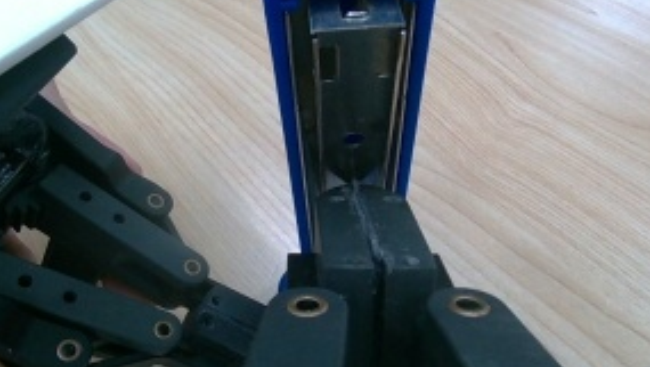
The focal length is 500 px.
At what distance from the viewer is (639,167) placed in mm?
219

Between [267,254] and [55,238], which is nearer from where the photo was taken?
[55,238]

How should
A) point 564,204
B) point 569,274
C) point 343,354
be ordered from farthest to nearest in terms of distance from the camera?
1. point 564,204
2. point 569,274
3. point 343,354

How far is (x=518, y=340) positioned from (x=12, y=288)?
0.105 meters

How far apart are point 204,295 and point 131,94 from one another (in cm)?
16.5

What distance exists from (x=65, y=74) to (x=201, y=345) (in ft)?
0.701

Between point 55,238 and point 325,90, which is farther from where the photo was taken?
point 55,238

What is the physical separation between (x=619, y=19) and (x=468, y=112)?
12.3 cm

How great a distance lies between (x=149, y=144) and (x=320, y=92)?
0.171 meters

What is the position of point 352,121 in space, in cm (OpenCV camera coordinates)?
(0.5, -1.2, 9.6)

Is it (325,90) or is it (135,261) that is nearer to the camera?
(325,90)

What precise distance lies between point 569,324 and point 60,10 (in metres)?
0.179

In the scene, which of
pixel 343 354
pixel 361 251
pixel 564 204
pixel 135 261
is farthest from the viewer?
pixel 564 204

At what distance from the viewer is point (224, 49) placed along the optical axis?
0.285m

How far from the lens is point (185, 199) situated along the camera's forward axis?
0.218 m

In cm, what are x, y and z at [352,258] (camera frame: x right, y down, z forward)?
(0.4, 1.2, 7.9)

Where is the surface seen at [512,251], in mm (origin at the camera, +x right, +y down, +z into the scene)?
(74, 27, 195)

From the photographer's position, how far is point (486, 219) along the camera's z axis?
205 mm

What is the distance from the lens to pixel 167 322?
0.124m

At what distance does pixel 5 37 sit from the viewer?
0.074 metres

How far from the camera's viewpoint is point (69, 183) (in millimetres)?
129

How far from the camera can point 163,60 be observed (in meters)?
0.281

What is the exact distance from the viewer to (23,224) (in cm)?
12.8
